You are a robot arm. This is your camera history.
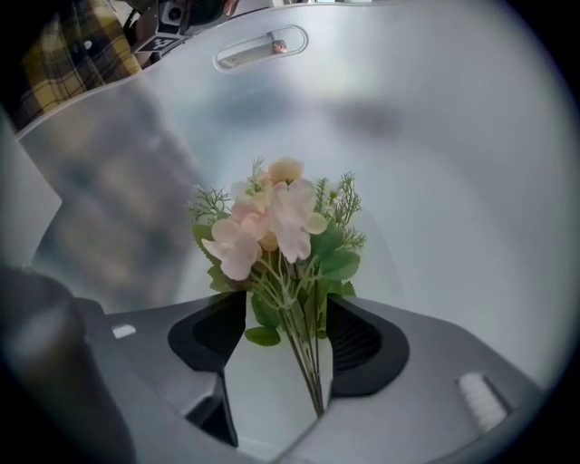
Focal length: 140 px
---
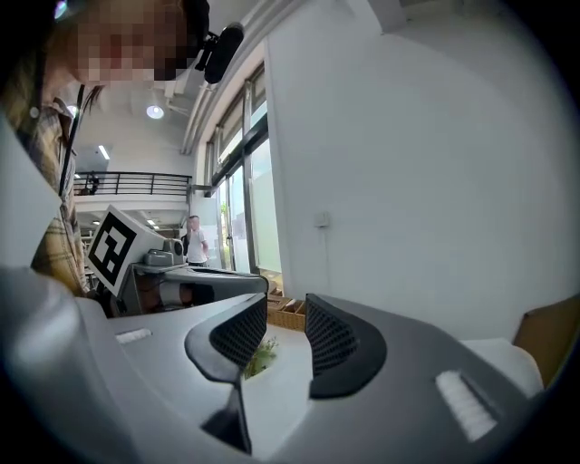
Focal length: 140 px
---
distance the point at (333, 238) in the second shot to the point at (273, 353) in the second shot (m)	0.598
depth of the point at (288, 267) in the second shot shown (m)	0.954
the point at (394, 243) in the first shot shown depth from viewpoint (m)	0.194
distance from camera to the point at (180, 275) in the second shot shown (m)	0.107
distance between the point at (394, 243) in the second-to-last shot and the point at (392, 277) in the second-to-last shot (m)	0.056
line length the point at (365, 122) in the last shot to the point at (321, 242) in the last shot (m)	0.691
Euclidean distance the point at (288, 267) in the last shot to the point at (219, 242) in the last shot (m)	2.638
